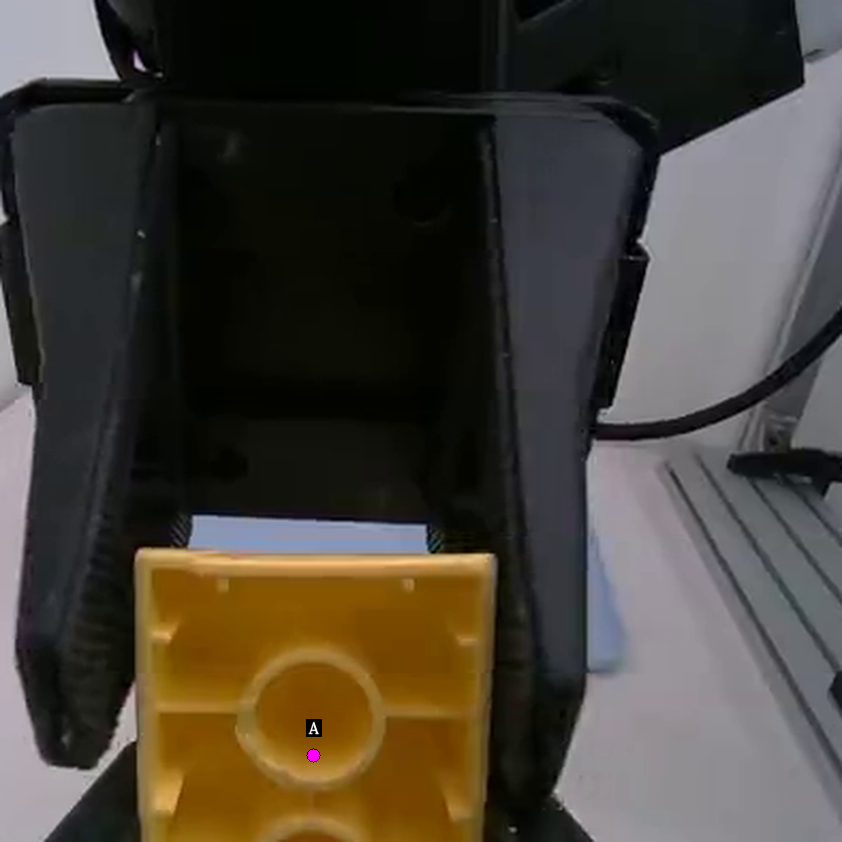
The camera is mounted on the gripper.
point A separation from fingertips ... 0.025 metres
